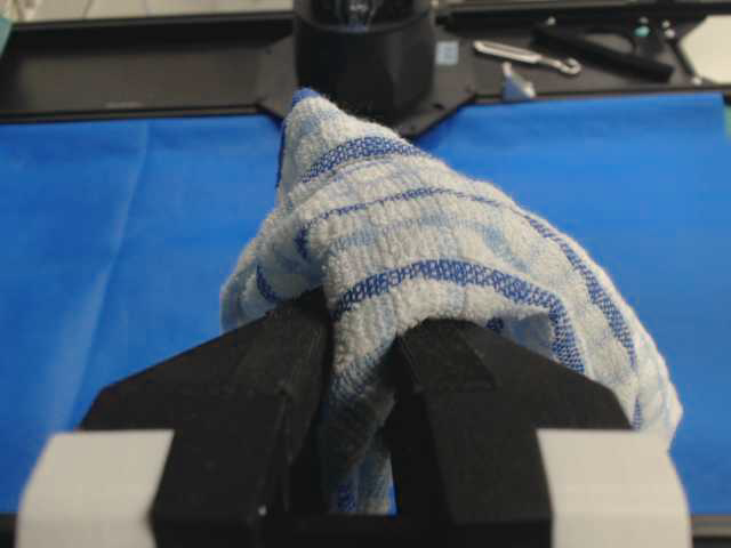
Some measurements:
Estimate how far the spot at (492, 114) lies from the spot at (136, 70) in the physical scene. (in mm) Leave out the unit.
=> 389
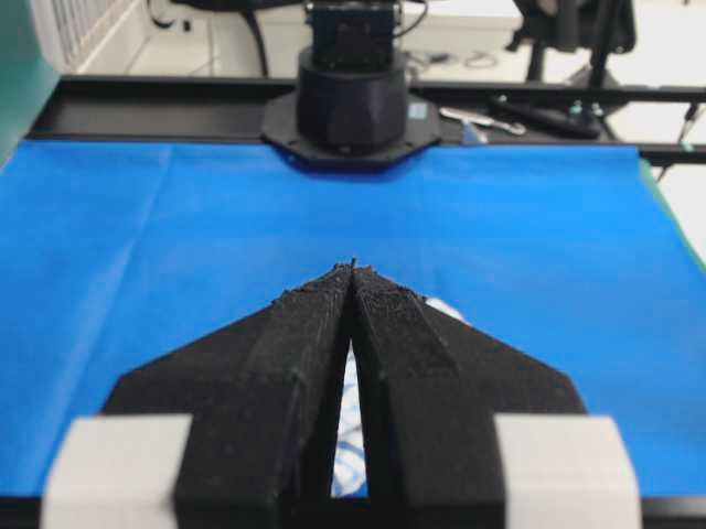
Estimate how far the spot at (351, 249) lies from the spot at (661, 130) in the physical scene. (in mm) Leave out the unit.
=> 498
